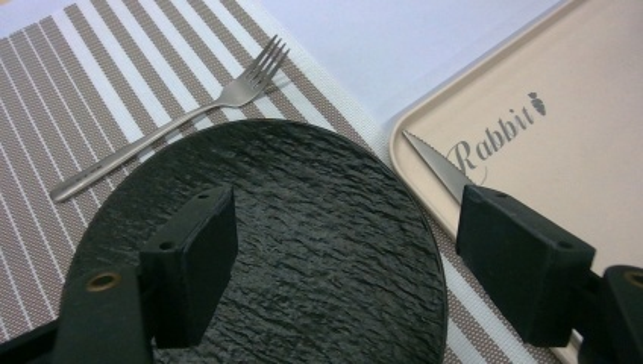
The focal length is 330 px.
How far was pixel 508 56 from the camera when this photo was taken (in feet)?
0.845

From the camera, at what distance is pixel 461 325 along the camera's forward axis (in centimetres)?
19.2

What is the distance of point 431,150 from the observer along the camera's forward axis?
226 millimetres

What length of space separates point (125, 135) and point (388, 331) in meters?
0.221

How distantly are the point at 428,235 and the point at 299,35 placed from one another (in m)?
0.190

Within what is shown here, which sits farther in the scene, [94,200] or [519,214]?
[94,200]

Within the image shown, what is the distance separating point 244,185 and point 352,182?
6.8 cm

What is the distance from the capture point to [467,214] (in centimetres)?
8.9

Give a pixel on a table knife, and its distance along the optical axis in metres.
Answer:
(435, 163), 0.223 metres

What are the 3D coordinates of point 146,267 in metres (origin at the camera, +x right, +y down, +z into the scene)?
(-0.038, 0.019, 0.071)

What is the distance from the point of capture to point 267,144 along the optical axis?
0.213 meters

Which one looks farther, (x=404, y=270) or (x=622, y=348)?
(x=404, y=270)

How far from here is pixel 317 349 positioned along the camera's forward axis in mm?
179

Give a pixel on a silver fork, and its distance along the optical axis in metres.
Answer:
(237, 94), 0.247 metres

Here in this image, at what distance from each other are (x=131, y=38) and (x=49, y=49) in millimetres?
66

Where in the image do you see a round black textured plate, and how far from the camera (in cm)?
(288, 166), 21.2 cm

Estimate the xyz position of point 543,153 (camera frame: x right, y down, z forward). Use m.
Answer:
(0.157, -0.019, 0.229)

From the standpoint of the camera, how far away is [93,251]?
189 mm

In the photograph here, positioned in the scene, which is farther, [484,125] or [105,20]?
[105,20]

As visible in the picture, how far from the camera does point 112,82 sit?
0.253 m
